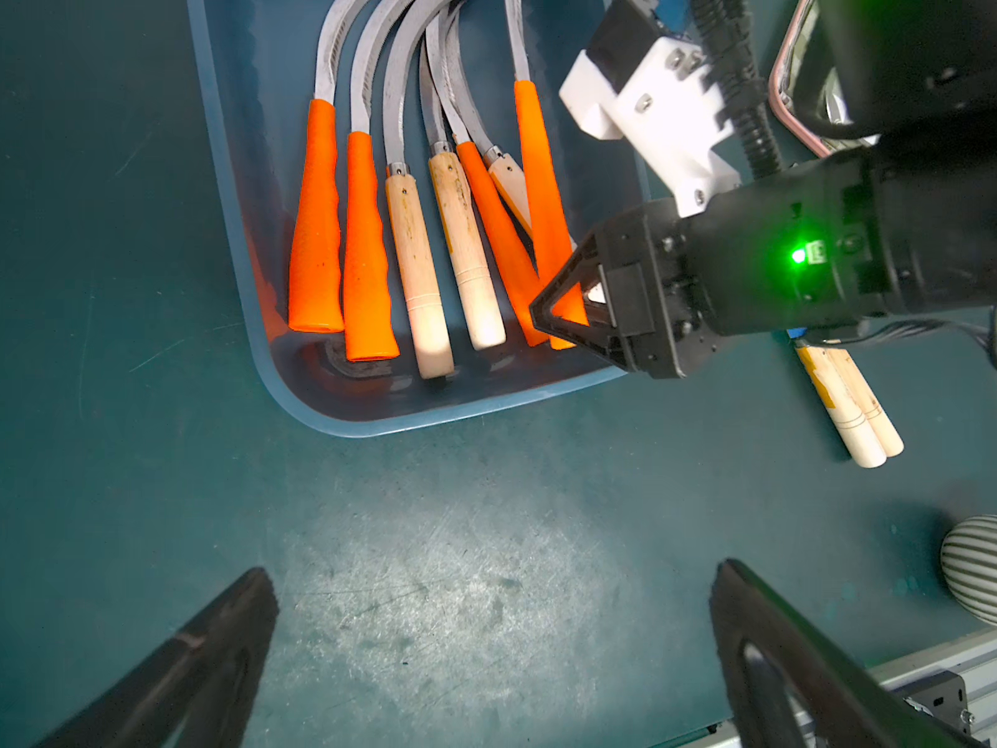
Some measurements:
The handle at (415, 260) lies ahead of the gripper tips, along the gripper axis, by 21.4 centimetres.
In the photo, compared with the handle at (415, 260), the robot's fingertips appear lower.
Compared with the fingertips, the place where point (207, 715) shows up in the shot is lower.
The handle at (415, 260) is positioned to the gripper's left.
